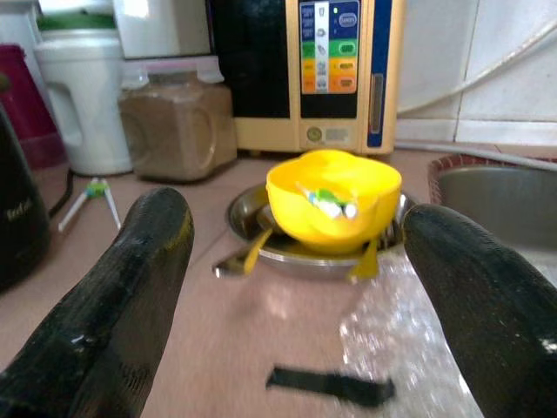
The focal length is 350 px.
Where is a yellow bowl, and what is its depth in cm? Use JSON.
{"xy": [370, 182], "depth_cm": 31.3}
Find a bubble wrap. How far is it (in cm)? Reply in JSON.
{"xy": [393, 339], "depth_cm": 17.7}
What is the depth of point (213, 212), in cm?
36.5
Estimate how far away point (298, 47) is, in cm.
42.2
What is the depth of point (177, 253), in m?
0.086
